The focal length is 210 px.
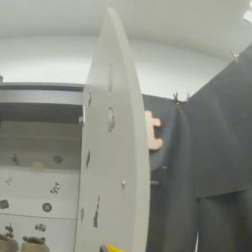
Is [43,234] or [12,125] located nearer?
[43,234]

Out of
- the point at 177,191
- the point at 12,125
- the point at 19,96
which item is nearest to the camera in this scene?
the point at 19,96

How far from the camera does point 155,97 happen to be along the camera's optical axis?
4.690ft

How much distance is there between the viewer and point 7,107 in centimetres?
65.5

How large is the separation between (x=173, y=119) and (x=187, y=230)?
29.64 inches

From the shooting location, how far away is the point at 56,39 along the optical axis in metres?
2.271

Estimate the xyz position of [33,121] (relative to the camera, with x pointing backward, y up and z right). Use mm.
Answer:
(-844, 31, -384)

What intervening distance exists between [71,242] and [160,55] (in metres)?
2.219

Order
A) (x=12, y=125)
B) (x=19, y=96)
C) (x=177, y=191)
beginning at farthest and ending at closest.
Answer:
(x=177, y=191)
(x=12, y=125)
(x=19, y=96)

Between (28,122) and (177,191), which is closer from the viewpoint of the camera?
(28,122)

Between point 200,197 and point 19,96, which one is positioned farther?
point 200,197

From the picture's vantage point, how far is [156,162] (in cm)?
118.2

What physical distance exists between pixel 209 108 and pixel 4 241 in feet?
4.406

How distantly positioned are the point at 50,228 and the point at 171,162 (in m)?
0.794

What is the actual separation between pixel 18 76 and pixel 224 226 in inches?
83.31

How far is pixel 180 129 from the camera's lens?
1362 millimetres

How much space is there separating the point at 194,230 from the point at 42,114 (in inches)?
40.39

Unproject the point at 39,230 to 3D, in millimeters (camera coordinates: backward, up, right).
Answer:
(-650, -438, -301)

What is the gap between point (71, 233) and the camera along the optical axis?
2.241 ft

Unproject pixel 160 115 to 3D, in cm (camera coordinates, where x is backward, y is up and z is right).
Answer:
(-136.3, 8.1, 22.0)

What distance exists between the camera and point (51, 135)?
867 millimetres

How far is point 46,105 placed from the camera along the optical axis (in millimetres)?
679

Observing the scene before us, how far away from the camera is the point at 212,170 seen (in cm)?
116.1
